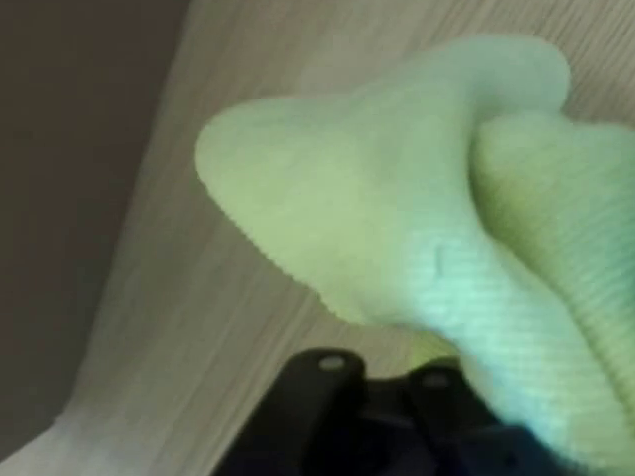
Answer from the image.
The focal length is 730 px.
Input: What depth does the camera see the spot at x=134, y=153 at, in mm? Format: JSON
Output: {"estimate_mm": 367}
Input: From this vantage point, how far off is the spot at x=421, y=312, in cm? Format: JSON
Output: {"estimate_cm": 12.6}
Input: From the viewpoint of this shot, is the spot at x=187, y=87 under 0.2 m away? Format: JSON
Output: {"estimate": false}
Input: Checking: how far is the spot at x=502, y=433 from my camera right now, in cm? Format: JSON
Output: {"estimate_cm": 10.0}
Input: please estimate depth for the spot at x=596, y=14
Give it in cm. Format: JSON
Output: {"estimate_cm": 29.9}
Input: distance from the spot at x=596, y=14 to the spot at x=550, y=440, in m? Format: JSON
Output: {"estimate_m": 0.243}
